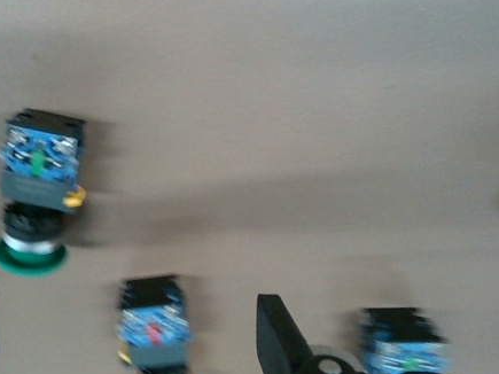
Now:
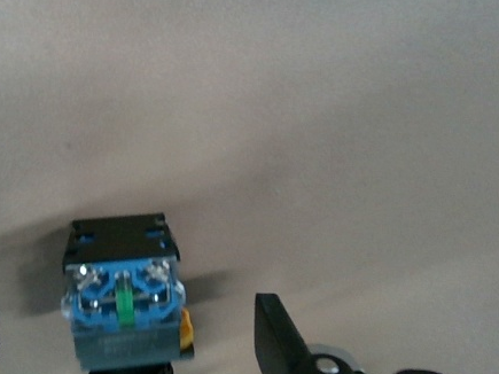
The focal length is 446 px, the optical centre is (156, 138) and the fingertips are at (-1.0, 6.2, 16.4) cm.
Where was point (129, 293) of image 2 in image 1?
[41, 155]
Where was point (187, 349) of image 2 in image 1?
[72, 207]
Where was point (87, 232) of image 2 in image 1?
[29, 114]
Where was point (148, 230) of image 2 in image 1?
[68, 124]
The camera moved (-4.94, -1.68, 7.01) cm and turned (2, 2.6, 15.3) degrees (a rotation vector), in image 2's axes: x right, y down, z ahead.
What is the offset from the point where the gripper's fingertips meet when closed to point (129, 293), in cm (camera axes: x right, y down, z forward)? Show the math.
Match in image 1: (41, 155)
Lens distortion: small
Corrected for the turn = (41, 155) rotated by (-2, -2.6, -15.3) degrees = (30, 204)
Parallax in x = 30 - 129 = -99 px
Pixels from centre = 30 - 156 = -126 px
Depth = (focal length × move right - pixels from centre × move ahead) / parallax = (446 × (-4.94) - (-126) × 7.01) / (-99) = (-2203.24 - (-883.26)) / (-99) = -1319.98 / (-99) = 13.3 cm
Right of the camera = (x - centre x) × depth / focal length = (129 - 156) × 13.3 / 446 = -0.8 cm
Down from the camera = (y - centre y) × depth / focal length = (293 - 138) × 13.3 / 446 = 4.6 cm
Offset = (right, down, depth) - fingertips = (-0.8, 4.6, 13.3) - (-1.0, 6.2, 16.4) = (0.2, -1.6, -3.1) cm
Would closing now pinch that exact spot? no
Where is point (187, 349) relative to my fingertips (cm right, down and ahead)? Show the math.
Match in image 1: (72, 207)
Lens distortion: small
Corrected for the turn = (72, 207) rotated by (-2, -2.6, -15.3) degrees = (74, 246)
Parallax in x = 74 - 187 = -113 px
Pixels from centre = 74 - 156 = -82 px
Depth = (focal length × move right - pixels from centre × move ahead) / parallax = (446 × (-4.94) - (-82) × 7.01) / (-113) = (-2203.24 - (-574.82)) / (-113) = -1628.42 / (-113) = 14.4 cm
Right of the camera = (x - centre x) × depth / focal length = (187 - 156) × 14.4 / 446 = 1.0 cm
Down from the camera = (y - centre y) × depth / focal length = (349 - 138) × 14.4 / 446 = 6.8 cm
Offset = (right, down, depth) - fingertips = (1.0, 6.8, 14.4) - (-1.0, 6.2, 16.4) = (2.0, 0.6, -2.0) cm
Would closing now pinch that exact spot? maybe
